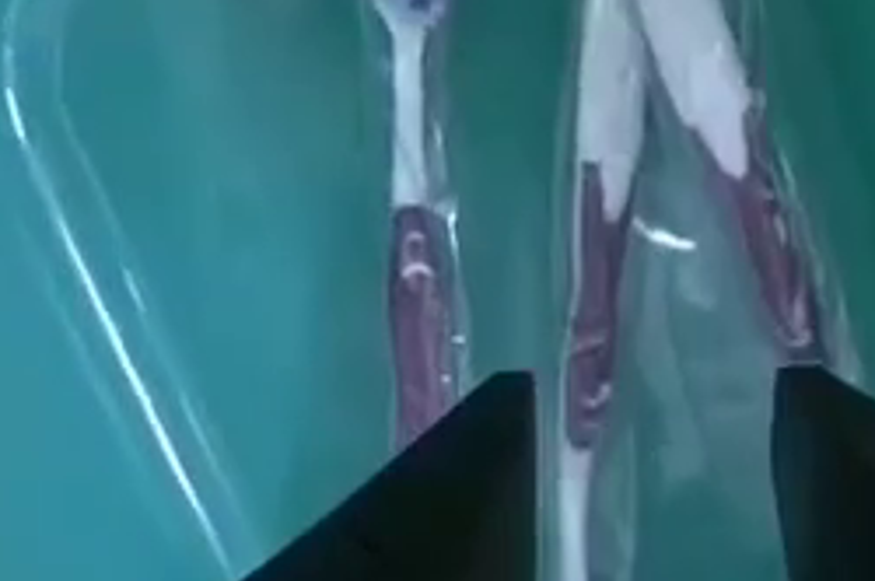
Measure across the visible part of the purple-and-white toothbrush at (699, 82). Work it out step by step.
True size ≈ 1.5 cm
Edges: (666, 95), (745, 65)
Apparent size = √((745 − 666)² + (95 − 65)²) = 85 px
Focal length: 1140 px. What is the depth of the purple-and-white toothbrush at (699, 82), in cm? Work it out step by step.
Distance = focal length × true size ÷ apparent size = 1140 × 1.5 ÷ 85 = 20.1 cm
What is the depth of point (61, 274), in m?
0.216
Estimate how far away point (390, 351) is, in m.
0.226
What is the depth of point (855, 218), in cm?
21.5
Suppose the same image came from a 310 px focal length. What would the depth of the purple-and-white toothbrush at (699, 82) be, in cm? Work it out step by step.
Distance = focal length × true size ÷ apparent size = 310 × 1.5 ÷ 85 = 5.5 cm
